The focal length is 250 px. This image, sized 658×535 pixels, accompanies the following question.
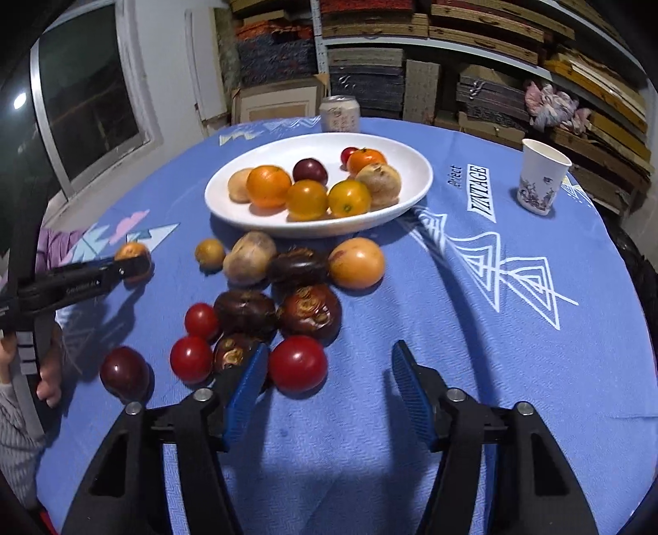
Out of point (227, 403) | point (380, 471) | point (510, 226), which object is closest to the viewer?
point (227, 403)

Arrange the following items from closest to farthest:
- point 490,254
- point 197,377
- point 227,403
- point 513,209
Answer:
point 227,403 → point 197,377 → point 490,254 → point 513,209

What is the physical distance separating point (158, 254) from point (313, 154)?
9.89 inches

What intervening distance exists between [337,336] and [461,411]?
0.101 meters

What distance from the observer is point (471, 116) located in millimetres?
878

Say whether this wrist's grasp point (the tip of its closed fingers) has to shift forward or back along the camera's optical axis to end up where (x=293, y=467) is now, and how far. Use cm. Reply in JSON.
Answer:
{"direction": "back", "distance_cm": 2.3}

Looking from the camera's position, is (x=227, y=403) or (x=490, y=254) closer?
(x=227, y=403)

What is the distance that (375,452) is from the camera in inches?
4.32

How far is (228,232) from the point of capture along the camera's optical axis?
24.4 cm

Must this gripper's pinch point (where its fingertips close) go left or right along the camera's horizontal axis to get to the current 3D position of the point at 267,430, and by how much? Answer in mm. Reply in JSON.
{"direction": "left", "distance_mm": 37}

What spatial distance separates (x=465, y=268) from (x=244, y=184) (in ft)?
0.754

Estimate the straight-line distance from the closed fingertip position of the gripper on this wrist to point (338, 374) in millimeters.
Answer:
23

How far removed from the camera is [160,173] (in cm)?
42.1

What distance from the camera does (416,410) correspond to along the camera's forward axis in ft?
0.262

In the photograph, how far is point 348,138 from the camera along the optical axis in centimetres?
33.5

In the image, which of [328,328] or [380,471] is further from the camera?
[328,328]

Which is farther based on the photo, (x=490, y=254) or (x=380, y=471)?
(x=490, y=254)

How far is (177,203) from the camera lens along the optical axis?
31.3 centimetres

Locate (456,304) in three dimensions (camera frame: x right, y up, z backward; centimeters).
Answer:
(9.0, -1.7, -16.4)

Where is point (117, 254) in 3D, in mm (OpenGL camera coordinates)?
(-220, 27, -191)

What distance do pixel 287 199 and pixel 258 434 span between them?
7.23 inches

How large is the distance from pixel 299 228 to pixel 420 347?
0.116 metres

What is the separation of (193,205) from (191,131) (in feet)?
4.264

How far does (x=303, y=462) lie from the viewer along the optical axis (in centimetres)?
10.9

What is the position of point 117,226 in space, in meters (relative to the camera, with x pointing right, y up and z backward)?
(-0.356, 0.091, -0.302)

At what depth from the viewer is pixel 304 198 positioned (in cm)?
20.6

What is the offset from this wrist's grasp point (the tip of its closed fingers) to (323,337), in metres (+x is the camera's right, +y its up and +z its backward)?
(-0.005, 0.003, -0.019)
